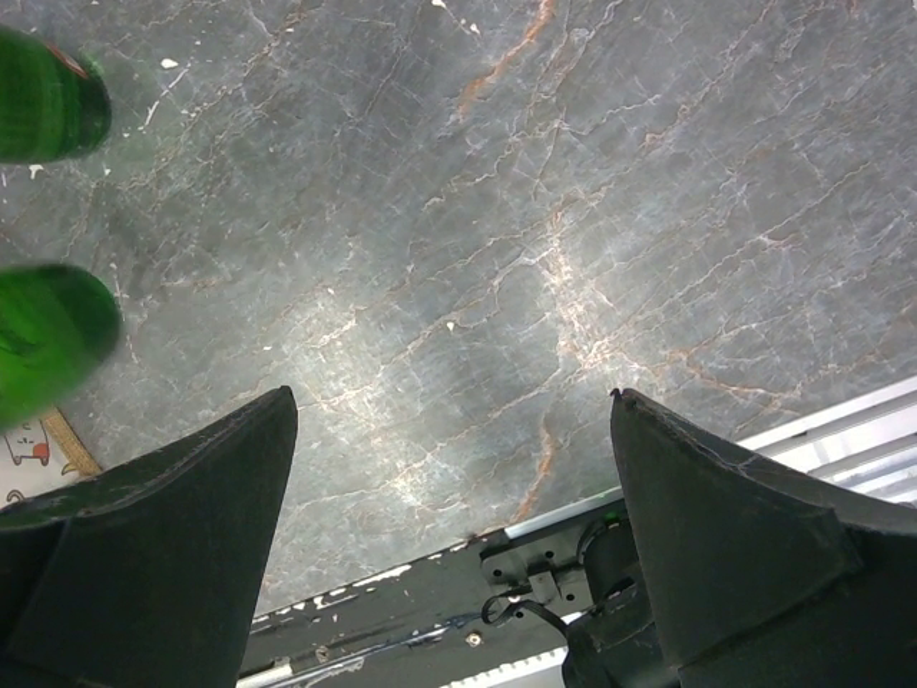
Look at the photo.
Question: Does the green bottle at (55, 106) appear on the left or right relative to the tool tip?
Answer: Left.

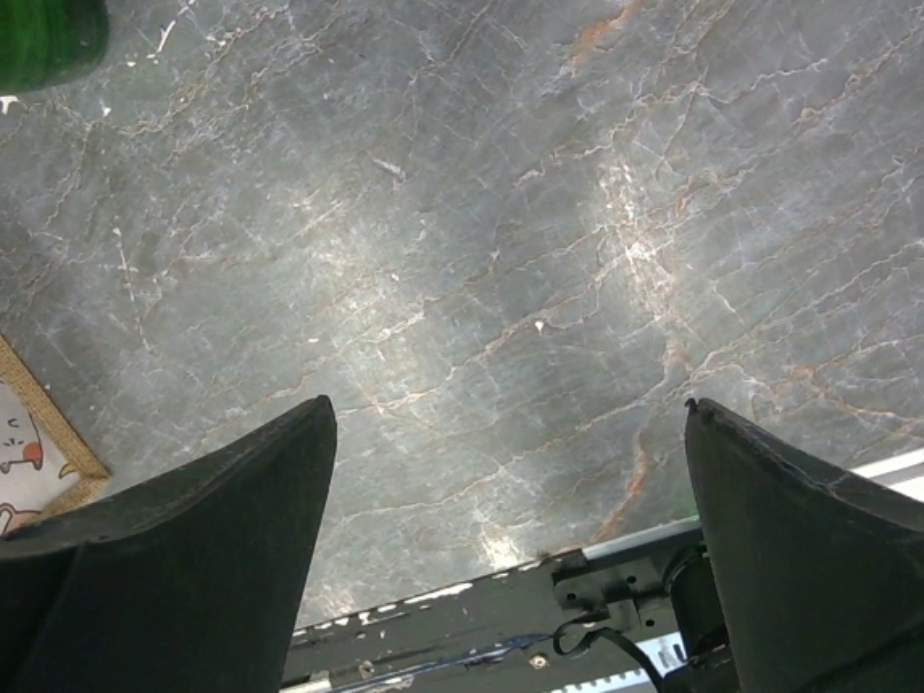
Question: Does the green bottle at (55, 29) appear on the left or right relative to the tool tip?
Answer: Left.

